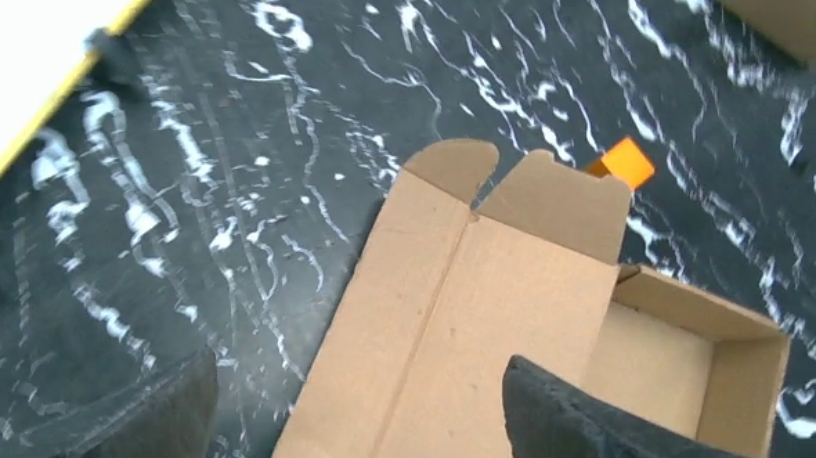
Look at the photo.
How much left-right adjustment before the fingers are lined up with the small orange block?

168 mm right.

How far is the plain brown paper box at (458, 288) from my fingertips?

168 mm.

